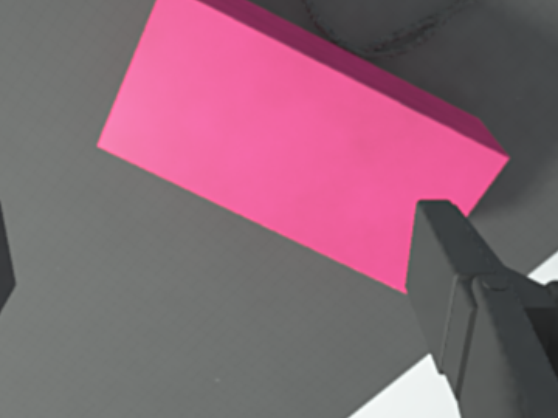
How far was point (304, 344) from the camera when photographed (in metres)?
0.498

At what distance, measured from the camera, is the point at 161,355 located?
511mm

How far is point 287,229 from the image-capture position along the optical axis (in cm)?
37.4

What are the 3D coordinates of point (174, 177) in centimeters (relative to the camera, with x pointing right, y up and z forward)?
(-6.2, 1.9, 36.2)

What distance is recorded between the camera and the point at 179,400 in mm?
531

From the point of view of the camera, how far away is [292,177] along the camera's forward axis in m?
0.359

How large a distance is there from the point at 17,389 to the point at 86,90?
28.4 cm

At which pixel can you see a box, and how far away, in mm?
(292, 129), 346 mm

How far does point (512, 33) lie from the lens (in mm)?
385

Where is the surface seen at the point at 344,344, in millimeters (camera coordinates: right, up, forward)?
(51, -105, 496)

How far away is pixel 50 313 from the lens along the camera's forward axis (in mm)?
498

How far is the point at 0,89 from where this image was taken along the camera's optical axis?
41.5cm
